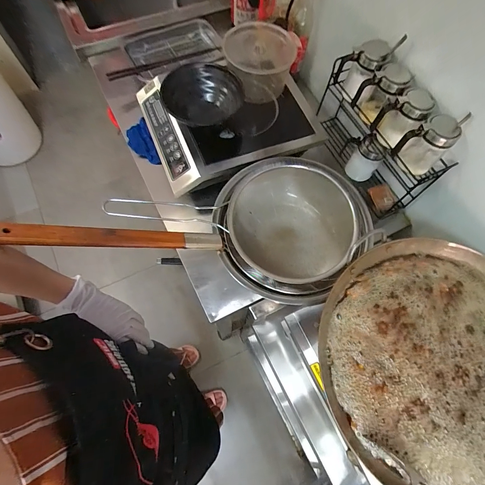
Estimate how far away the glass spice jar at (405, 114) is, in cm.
61.9
